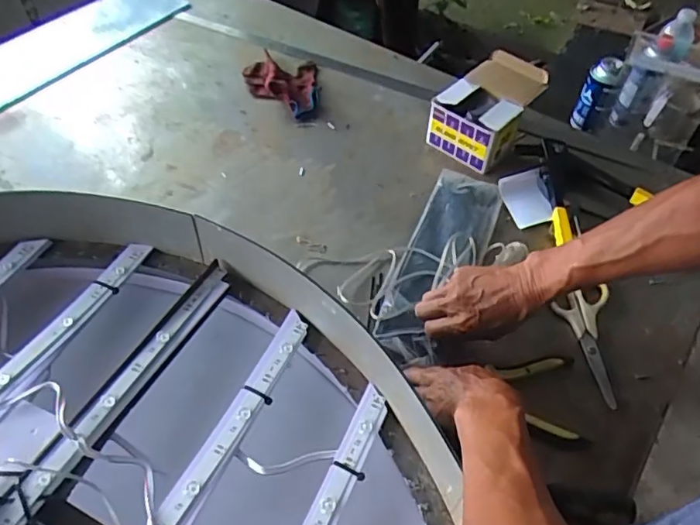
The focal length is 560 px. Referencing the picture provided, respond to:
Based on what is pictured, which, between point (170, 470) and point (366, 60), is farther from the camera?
point (366, 60)

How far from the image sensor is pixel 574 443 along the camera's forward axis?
0.594 m

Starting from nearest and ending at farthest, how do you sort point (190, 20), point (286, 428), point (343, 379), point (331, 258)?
point (343, 379) → point (286, 428) → point (331, 258) → point (190, 20)

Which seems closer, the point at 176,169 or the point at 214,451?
the point at 214,451

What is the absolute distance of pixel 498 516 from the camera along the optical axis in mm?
322

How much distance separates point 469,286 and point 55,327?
1.411ft

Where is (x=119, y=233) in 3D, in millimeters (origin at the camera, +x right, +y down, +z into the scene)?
(-260, -33, 635)

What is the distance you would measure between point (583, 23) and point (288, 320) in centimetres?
144.6

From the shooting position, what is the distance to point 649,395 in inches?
25.18

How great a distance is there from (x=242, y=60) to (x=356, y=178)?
368 mm

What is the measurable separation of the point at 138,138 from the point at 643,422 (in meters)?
0.805

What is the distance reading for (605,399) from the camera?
625 mm

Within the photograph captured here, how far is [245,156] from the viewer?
0.892 meters

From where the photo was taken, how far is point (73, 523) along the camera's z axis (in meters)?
0.451

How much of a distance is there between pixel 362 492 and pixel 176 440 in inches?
9.56

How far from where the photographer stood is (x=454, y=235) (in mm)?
768

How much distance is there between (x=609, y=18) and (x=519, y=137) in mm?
964

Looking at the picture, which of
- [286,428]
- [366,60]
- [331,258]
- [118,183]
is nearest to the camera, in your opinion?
[286,428]

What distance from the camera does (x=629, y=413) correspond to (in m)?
0.618

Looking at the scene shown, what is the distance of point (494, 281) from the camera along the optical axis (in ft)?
2.003

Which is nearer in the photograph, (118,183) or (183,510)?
(183,510)

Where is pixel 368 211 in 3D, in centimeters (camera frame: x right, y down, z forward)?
(2.6, -7.4, 81.2)

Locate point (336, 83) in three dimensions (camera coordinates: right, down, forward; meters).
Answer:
(-0.025, -0.326, 1.021)
